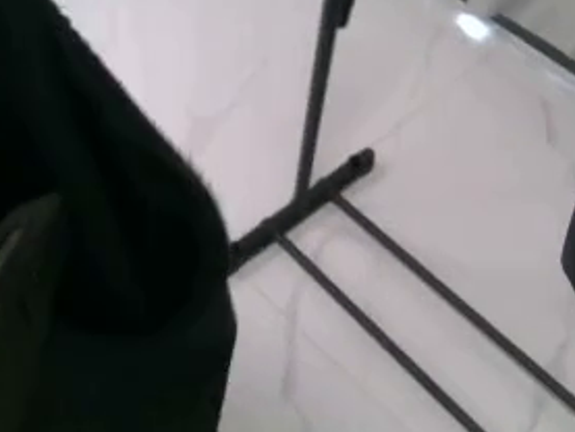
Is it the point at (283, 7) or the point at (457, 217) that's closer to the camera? The point at (457, 217)
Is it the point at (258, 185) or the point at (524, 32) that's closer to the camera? The point at (258, 185)
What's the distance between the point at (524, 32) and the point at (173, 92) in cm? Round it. Around 82 cm
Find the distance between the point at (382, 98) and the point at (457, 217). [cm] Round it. Around 32 cm
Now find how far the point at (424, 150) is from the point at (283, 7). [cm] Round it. Around 49 cm
